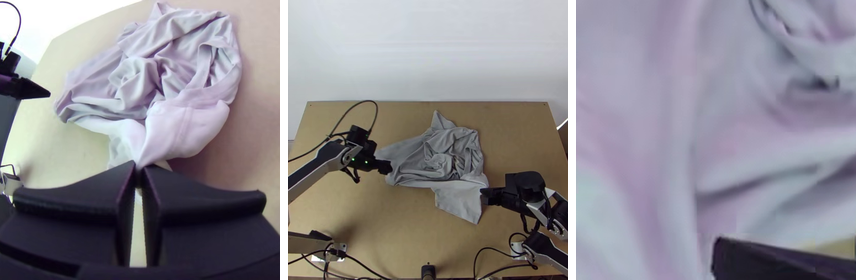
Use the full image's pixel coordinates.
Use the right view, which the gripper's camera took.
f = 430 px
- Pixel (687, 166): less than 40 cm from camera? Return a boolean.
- True
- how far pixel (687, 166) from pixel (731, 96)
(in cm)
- 4.9 cm.
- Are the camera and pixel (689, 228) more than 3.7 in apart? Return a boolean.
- True
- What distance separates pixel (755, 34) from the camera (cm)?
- 23.8 cm.
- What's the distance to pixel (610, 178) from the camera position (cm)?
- 17.5 cm.
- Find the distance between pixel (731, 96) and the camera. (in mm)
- 226 mm.
